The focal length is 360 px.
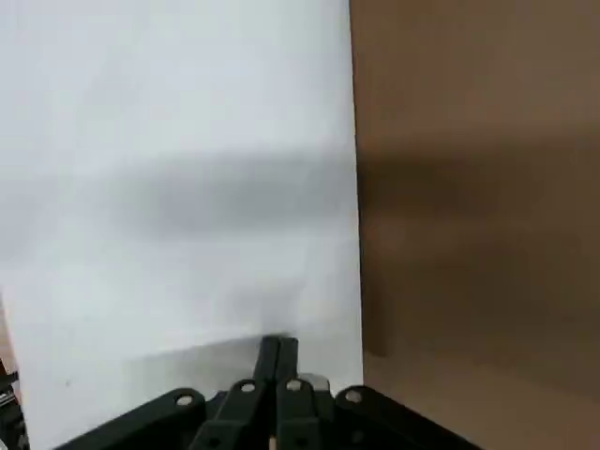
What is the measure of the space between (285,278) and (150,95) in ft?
0.312

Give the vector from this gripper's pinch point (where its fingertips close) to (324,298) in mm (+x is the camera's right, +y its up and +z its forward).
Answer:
(20, 20, 18)

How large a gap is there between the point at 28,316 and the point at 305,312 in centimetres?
11.3

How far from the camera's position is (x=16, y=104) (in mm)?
133

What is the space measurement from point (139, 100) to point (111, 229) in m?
0.052

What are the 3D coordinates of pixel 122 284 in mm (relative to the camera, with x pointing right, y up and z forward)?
(-74, -24, 148)

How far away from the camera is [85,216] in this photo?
0.143 meters

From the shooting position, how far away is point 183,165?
0.488 feet

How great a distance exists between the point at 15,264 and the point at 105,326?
0.134ft

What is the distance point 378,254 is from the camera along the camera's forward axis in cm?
17.1

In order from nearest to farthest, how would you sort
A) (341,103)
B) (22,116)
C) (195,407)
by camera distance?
(195,407) → (22,116) → (341,103)

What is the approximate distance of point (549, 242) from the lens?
4.82 inches

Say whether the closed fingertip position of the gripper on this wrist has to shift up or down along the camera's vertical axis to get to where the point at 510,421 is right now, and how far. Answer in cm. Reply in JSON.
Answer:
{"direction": "down", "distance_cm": 2.5}

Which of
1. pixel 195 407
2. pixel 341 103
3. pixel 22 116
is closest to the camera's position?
pixel 195 407

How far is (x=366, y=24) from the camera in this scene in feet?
0.486

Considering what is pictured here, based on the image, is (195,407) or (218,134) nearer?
(195,407)

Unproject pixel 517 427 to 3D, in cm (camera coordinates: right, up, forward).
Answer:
(8.7, -8.1, 14.5)

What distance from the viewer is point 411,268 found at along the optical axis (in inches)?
6.35

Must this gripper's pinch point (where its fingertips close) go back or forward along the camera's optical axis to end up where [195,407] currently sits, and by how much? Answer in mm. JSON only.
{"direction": "back", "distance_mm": 55}

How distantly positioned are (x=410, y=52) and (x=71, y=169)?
5.46 inches

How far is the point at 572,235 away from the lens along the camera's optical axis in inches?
4.63

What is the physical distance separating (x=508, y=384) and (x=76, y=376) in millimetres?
176

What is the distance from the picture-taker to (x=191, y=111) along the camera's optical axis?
0.147 metres

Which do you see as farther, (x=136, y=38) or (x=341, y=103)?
(x=341, y=103)

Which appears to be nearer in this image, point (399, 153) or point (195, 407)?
point (195, 407)

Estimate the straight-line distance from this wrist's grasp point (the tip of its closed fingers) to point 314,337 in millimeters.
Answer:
24

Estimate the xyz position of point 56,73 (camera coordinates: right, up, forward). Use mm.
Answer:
(-91, 57, 134)
